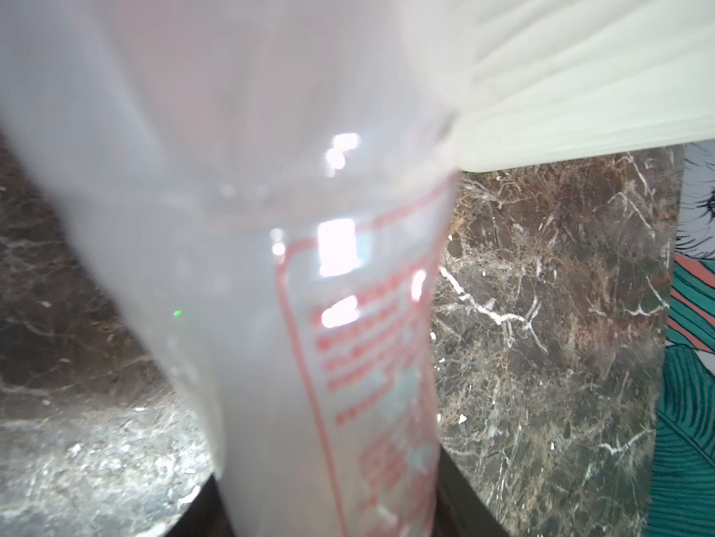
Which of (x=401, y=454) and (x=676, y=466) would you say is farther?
(x=676, y=466)

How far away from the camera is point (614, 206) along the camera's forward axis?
37.7cm

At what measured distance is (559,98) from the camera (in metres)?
0.127

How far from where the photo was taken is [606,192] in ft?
1.185

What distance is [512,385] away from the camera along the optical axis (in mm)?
270

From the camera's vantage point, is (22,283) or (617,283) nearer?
(22,283)

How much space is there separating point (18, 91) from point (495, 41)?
0.562 feet

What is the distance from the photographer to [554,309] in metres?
0.306

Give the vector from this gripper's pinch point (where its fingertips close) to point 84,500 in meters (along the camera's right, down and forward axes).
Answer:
(-0.095, 0.034, 0.011)

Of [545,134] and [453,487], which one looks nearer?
[453,487]

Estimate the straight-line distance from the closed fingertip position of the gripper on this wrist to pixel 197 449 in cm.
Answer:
7.6

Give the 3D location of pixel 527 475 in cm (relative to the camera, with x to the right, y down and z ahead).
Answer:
(15.1, 17.4, 29.0)

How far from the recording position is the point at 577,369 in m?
0.339

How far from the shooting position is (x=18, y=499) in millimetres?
97

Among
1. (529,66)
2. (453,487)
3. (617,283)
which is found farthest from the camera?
(617,283)

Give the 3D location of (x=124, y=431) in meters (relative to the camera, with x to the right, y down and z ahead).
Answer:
(-0.092, 0.060, 0.113)

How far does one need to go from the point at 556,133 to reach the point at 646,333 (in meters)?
0.459

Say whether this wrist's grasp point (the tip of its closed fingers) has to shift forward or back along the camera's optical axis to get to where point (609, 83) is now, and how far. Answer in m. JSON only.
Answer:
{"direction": "forward", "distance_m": 0.018}

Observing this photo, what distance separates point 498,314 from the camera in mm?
253

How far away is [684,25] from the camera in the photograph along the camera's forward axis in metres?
0.092

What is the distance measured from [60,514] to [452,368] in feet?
0.701

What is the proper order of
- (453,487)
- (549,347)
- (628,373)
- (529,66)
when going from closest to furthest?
(453,487)
(529,66)
(549,347)
(628,373)

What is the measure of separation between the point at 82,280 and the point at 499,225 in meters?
0.261

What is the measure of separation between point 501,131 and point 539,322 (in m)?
0.197

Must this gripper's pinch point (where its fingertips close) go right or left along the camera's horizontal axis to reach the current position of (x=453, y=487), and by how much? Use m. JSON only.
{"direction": "right", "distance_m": 0.028}

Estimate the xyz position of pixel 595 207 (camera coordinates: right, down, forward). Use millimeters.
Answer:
(255, -63, 346)
